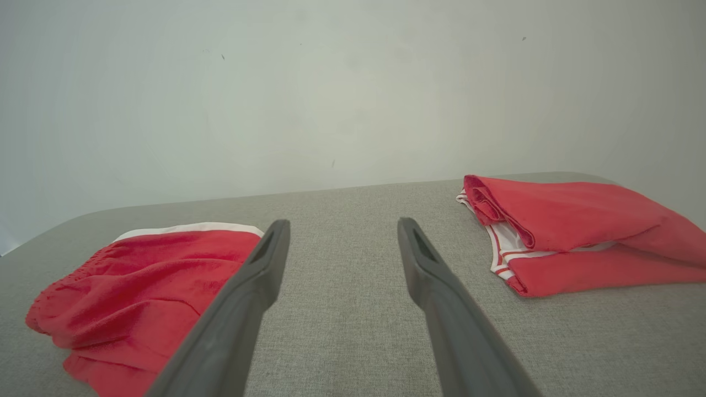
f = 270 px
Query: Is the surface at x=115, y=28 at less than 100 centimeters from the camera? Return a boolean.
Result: true
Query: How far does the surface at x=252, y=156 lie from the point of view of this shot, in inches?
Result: 25.0 inches
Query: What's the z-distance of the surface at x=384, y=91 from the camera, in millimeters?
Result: 541 millimeters
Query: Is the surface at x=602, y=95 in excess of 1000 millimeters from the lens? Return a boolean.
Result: false
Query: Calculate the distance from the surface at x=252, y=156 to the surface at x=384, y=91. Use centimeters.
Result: 33.1 centimeters
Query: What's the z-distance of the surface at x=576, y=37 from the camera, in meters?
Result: 0.463 meters
